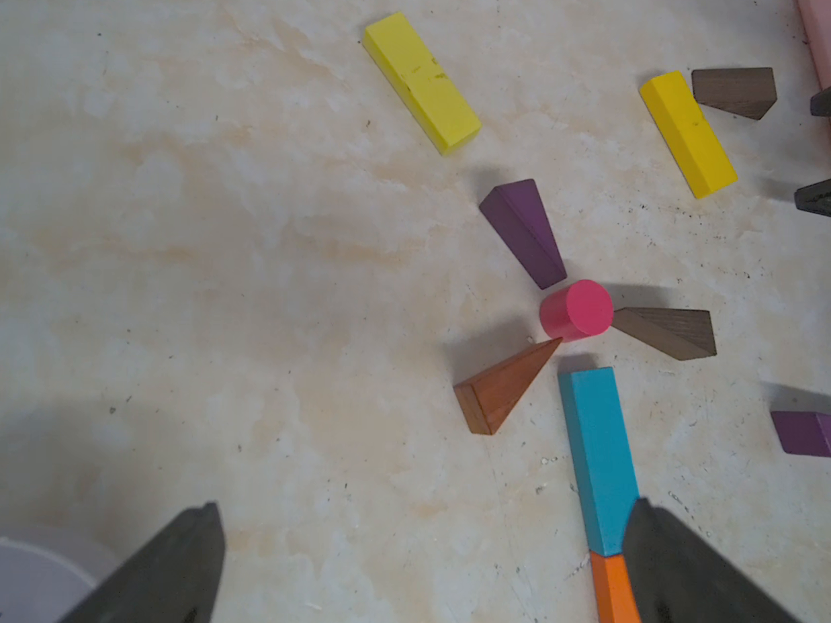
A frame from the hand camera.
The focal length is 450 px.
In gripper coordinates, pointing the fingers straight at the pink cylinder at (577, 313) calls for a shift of 9 centimeters right and 5 centimeters down.
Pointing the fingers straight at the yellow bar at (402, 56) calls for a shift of 1 centimeter left and 7 centimeters up.
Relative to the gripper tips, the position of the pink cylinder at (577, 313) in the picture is higher.
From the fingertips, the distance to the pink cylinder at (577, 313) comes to 18 centimeters.
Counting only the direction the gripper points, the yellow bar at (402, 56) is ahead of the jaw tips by 25 centimeters.
